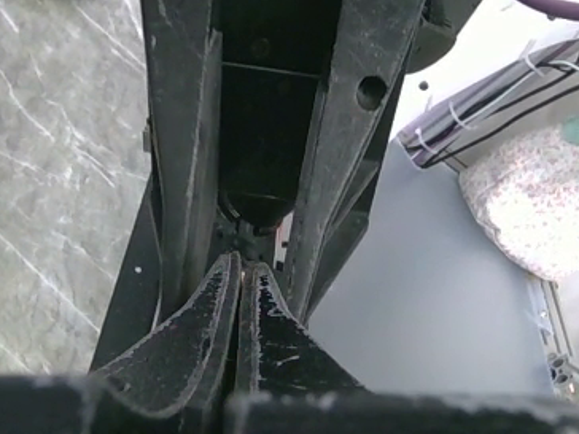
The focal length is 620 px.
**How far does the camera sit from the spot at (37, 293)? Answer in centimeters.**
37.9 centimeters.

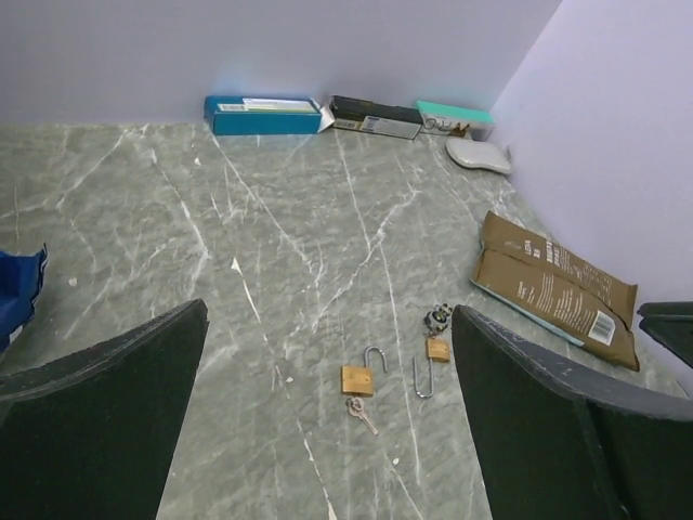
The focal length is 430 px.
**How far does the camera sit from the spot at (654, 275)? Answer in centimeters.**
70.8 centimeters.

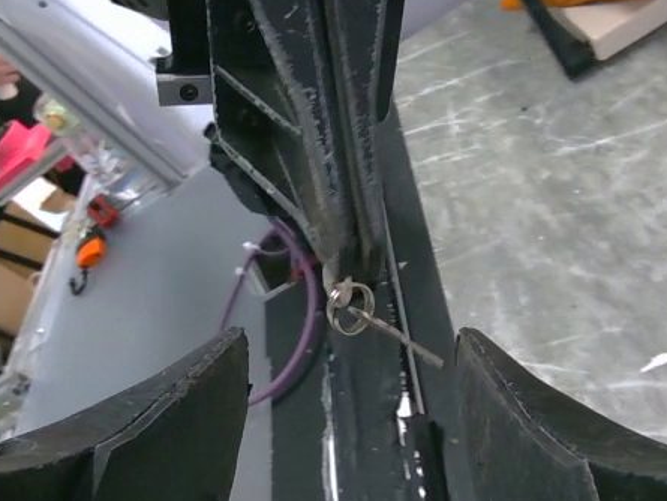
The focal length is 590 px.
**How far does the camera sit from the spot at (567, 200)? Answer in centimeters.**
41.9 centimeters.

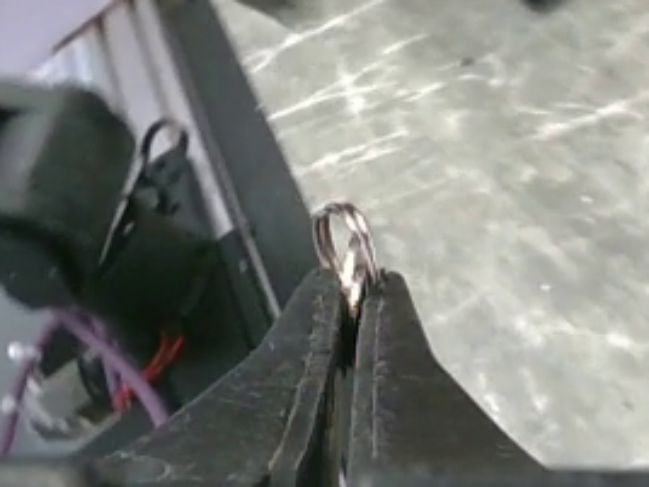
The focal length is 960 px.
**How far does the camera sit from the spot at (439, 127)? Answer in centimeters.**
48.5 centimeters.

